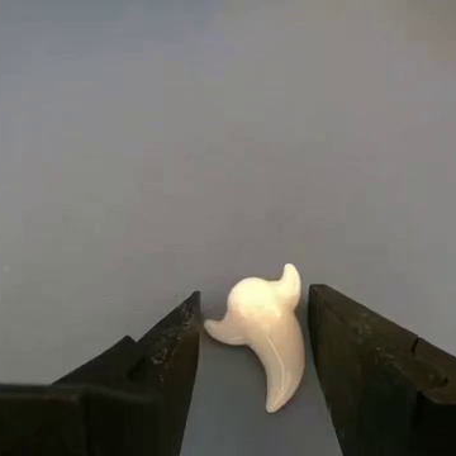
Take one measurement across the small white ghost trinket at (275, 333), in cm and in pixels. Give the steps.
True size ~ 2.8 cm
Edge pixels: (238, 283), (303, 369)
Size in the image = sqrt((303 - 238)**2 + (369 - 283)**2) = 108 px
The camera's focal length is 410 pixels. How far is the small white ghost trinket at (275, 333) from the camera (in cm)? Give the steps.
Depth = focal length * true size / size in the image = 410 * 2.8 / 108 = 10.6 cm
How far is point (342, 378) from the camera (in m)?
0.08
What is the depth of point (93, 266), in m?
0.11
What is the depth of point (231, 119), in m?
0.13
